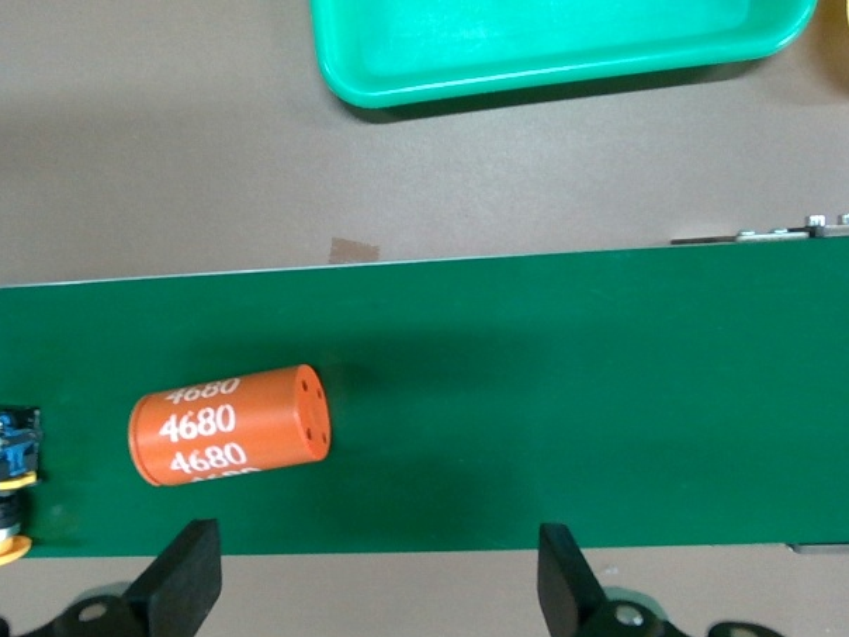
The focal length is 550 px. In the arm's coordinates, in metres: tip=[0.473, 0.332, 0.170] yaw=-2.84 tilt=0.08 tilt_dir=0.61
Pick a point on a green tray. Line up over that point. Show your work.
Green tray: pixel (385, 52)
Going straight down, the gripper lands at: (411, 431)
Gap right in the picture ≈ -0.016 m
Gap up in the picture ≈ 0.199 m
Picture right, in the arm's axes = (cos(yaw), sin(yaw)) = (cos(-2.84), sin(-2.84)) = (-0.955, -0.297)
Picture up, in the arm's axes = (-sin(yaw), cos(yaw)) = (0.297, -0.955)
Move = gap right × picture right + gap up × picture up = -0.016 × (-0.955, -0.297) + 0.199 × (0.297, -0.955) = (0.074, -0.185) m
New position = tip + move = (0.473, 0.332) + (0.074, -0.185) = (0.547, 0.147) m
Length of the move = √(0.074² + (-0.185)²) = 0.199 m
Already lined up (within 0.02 m)? 0.199 ≥ 0.02, so no
